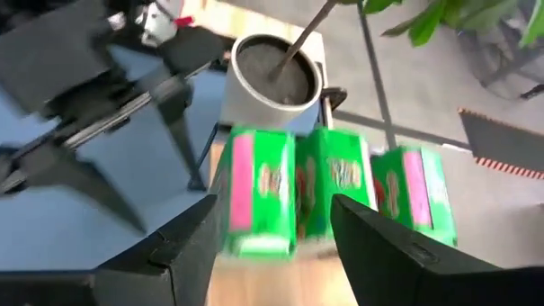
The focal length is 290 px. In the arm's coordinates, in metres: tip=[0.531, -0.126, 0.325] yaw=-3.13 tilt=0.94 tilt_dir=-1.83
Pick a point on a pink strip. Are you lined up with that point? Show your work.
Pink strip: at (243, 143)
Going straight down, the gripper lands at: (255, 232)
Offset right in the image ≈ -0.005 m
Offset up in the image ≈ 0.047 m
Image right, in the arm's axes = (cos(yaw), sin(yaw)) = (cos(-3.13), sin(-3.13)) = (-1.000, -0.012)
Image up, in the arm's axes = (-sin(yaw), cos(yaw)) = (0.012, -1.000)
Move = offset right × image right + offset up × image up = -0.005 × (-1.000, -0.012) + 0.047 × (0.012, -1.000) = (0.006, -0.047) m
Goal = tip + move = (0.531, -0.126) + (0.006, -0.047) = (0.537, -0.173) m
Distance to move = √(0.006² + (-0.047)²) = 0.047 m
Lined up (within 0.02 m)? 0.047 ≥ 0.02, so no
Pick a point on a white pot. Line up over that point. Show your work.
White pot: at (251, 111)
Going straight down, the gripper lands at: (255, 232)
Offset right in the image ≈ 0.053 m
Offset up in the image ≈ 0.208 m
Image right, in the arm's axes = (cos(yaw), sin(yaw)) = (cos(-3.13), sin(-3.13)) = (-1.000, -0.012)
Image up, in the arm's axes = (-sin(yaw), cos(yaw)) = (0.012, -1.000)
Move = offset right × image right + offset up × image up = 0.053 × (-1.000, -0.012) + 0.208 × (0.012, -1.000) = (-0.051, -0.209) m
Goal = tip + move = (0.531, -0.126) + (-0.051, -0.209) = (0.480, -0.335) m
Distance to move = √((-0.051)² + (-0.209)²) = 0.215 m
Lined up already (within 0.02 m)? 0.215 ≥ 0.02, so no
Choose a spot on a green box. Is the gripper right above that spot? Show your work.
Green box: at (406, 169)
Going straight down, the gripper lands at: (255, 232)
Offset right in the image ≈ 0.125 m
Offset up in the image ≈ 0.064 m
Image right, in the arm's axes = (cos(yaw), sin(yaw)) = (cos(-3.13), sin(-3.13)) = (-1.000, -0.012)
Image up, in the arm's axes = (-sin(yaw), cos(yaw)) = (0.012, -1.000)
Move = offset right × image right + offset up × image up = 0.125 × (-1.000, -0.012) + 0.064 × (0.012, -1.000) = (-0.124, -0.066) m
Goal = tip + move = (0.531, -0.126) + (-0.124, -0.066) = (0.407, -0.192) m
Distance to move = √((-0.124)² + (-0.066)²) = 0.140 m
Lined up (within 0.02 m)? 0.140 ≥ 0.02, so no
